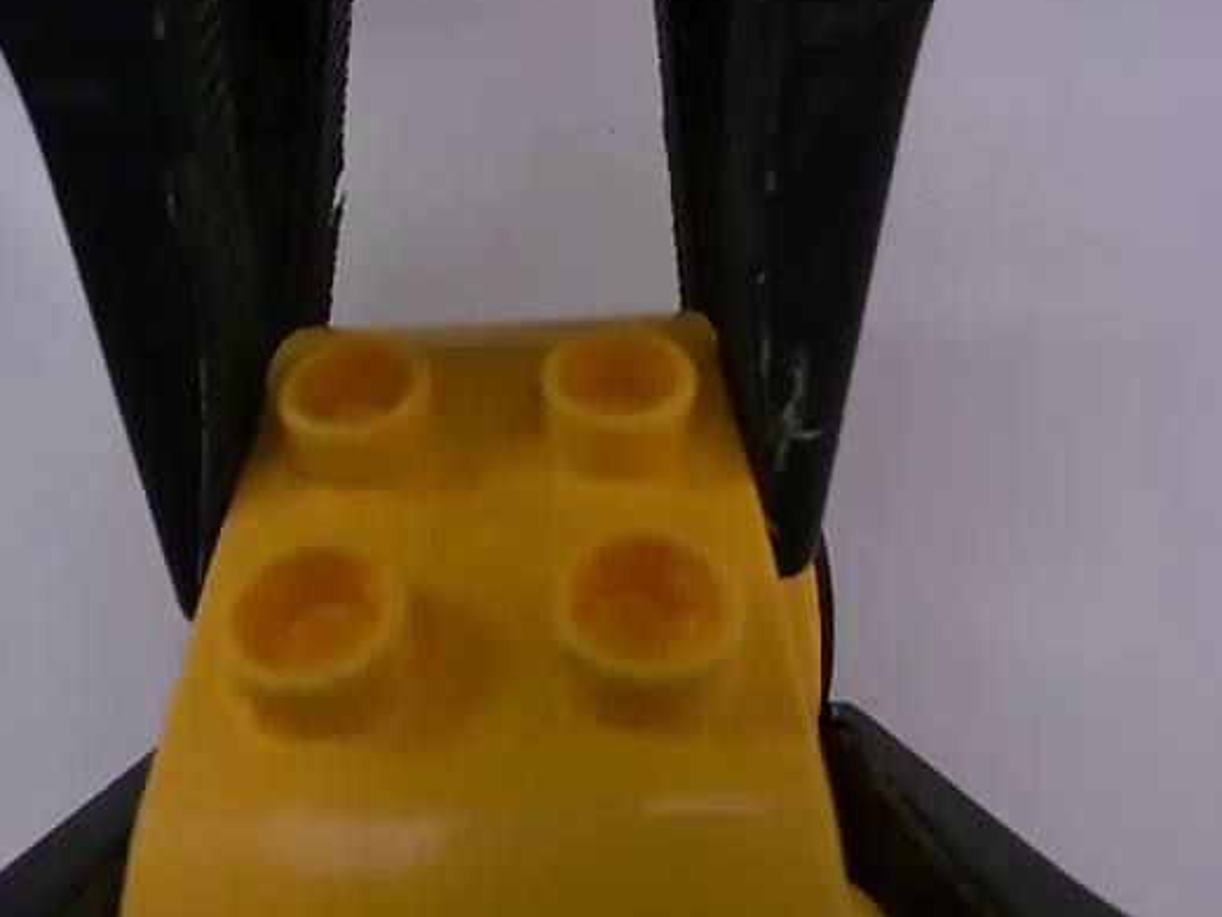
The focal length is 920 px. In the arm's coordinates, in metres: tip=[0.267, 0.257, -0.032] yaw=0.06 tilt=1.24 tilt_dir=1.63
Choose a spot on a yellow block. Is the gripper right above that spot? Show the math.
Yellow block: pixel (491, 725)
Where the gripper would land: (530, 763)
Gap right in the picture ≈ -0.001 m
Gap up in the picture ≈ -0.018 m (as if seen from straight overhead; perspective puts the point's pixel above the landing spot)
Picture right, in the arm's axes = (cos(yaw), sin(yaw)) = (cos(0.06), sin(0.06)) = (0.998, 0.060)
Picture up, in the arm's axes = (-sin(yaw), cos(yaw)) = (-0.060, 0.998)
Move = gap right * picture right + gap up * picture up = -0.001 * (0.998, 0.060) + (-0.018) * (-0.060, 0.998) = (0.000, -0.018) m
Goal = tip + move = (0.267, 0.257) + (0.000, -0.018) = (0.267, 0.239) m
Distance to move = sqrt(0.000^2 + (-0.018)^2) = 0.018 m
Lined up (within 0.02 m)? 0.018 < 0.02, so yes
